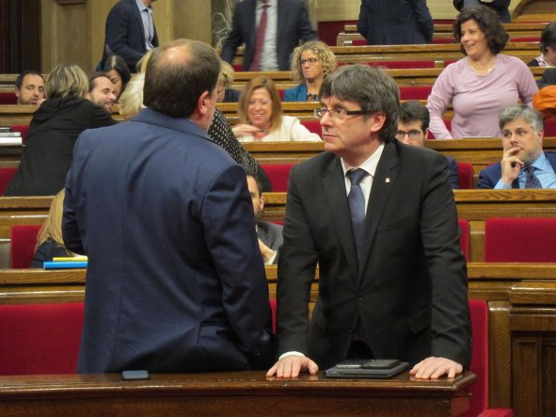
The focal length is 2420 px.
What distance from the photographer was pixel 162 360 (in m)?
4.89

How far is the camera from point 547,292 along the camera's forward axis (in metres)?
5.93

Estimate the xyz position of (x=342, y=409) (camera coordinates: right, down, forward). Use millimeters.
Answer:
(119, 369, 4442)

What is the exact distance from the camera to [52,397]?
4506 millimetres

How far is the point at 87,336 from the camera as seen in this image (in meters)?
5.11

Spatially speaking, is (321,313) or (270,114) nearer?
(321,313)

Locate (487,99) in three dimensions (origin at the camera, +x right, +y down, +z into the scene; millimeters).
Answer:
(1006, -523, 11606)

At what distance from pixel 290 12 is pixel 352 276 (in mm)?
9879

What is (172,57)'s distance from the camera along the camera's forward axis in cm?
503

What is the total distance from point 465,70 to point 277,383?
24.5ft

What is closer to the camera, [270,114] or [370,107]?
[370,107]

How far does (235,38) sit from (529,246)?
8254mm

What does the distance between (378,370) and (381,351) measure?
747 mm

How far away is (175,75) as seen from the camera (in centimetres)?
501

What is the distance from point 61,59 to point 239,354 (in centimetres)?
1657

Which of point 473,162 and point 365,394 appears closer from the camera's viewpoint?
point 365,394

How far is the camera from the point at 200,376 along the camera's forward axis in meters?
4.69

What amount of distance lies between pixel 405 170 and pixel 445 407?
41.6 inches

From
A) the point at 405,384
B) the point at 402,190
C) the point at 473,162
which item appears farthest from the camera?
the point at 473,162

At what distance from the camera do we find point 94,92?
491 inches

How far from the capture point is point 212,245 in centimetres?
481

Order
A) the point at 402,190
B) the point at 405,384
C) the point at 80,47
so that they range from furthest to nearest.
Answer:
the point at 80,47 → the point at 402,190 → the point at 405,384

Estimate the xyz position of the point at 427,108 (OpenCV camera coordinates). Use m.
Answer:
(0.69, -0.46, 11.25)
